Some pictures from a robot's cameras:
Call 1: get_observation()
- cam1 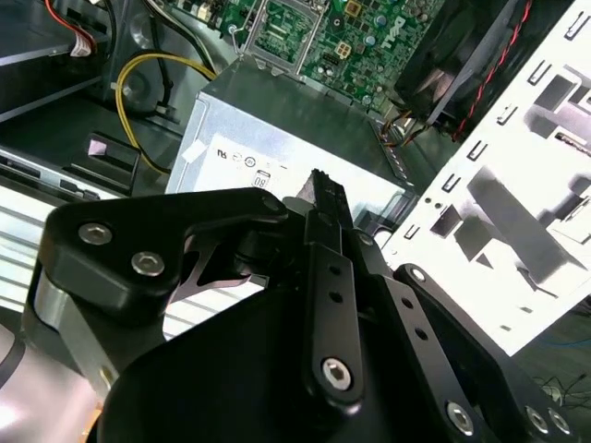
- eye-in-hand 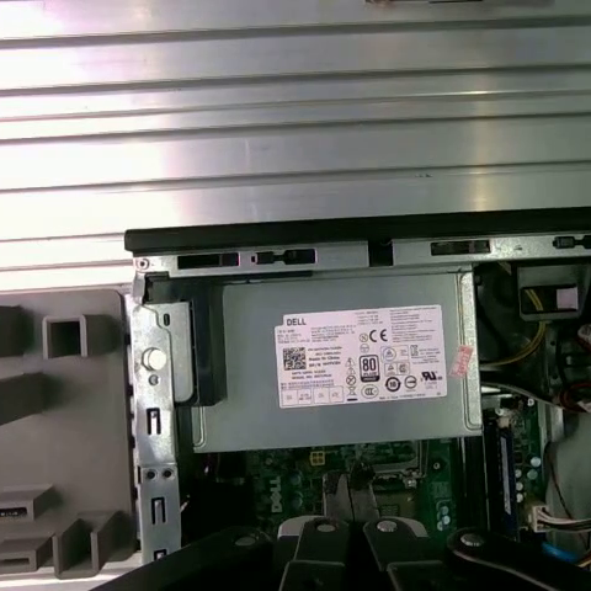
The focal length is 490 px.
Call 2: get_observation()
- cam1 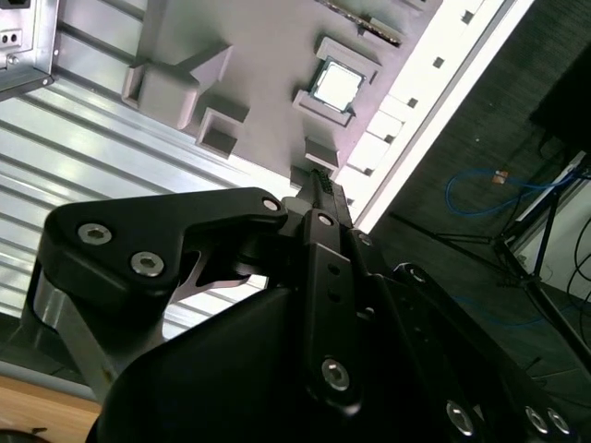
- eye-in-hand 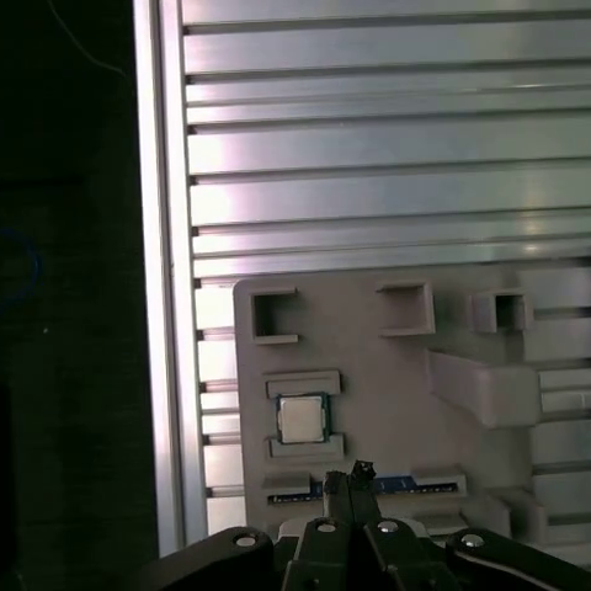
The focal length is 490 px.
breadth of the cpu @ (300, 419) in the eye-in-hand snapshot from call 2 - 3.8cm
